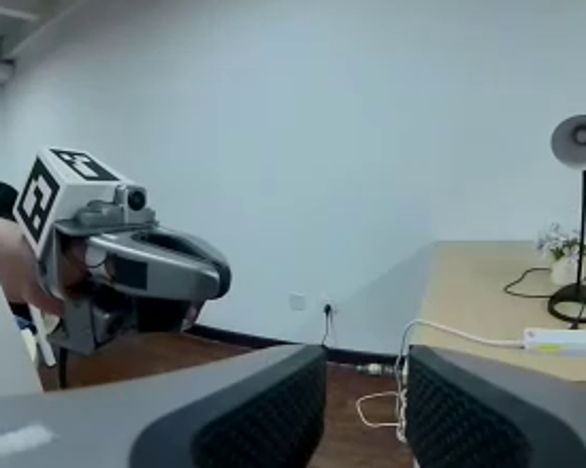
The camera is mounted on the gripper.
- Does this frame include the power strip?
- yes
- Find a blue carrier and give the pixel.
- I can't spot any blue carrier.
- Of the spot at (x=94, y=128) and the spot at (x=163, y=137), which sits deeper in the scene?
- the spot at (x=94, y=128)
